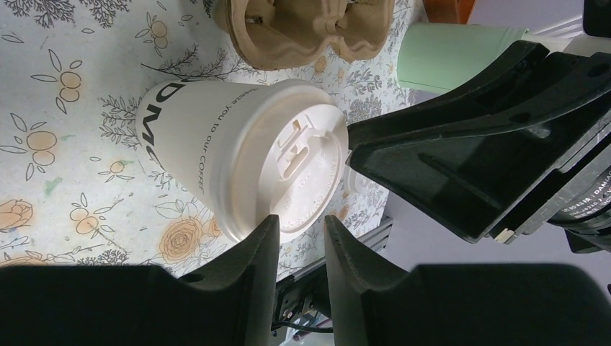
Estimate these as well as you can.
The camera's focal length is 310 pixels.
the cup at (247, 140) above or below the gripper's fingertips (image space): above
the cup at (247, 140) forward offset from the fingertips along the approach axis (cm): 2.0
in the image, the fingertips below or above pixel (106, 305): above
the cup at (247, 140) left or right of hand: left
